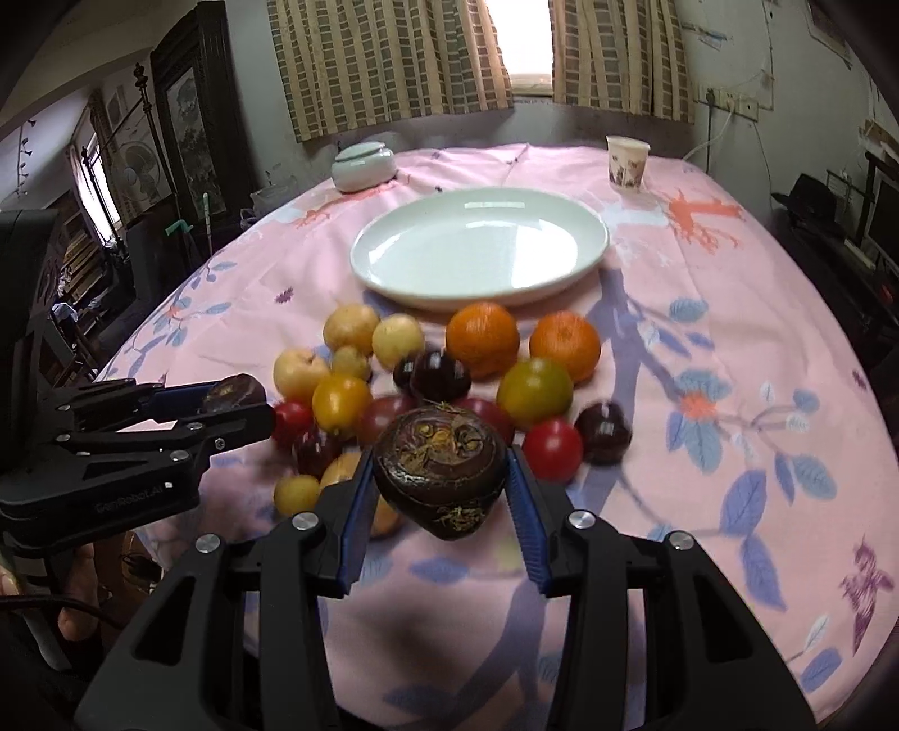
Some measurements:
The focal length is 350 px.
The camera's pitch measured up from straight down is 45°.
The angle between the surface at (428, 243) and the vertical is 87°.
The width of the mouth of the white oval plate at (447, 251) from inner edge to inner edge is 245 millimetres.
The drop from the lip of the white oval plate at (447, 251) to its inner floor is 29 millimetres.
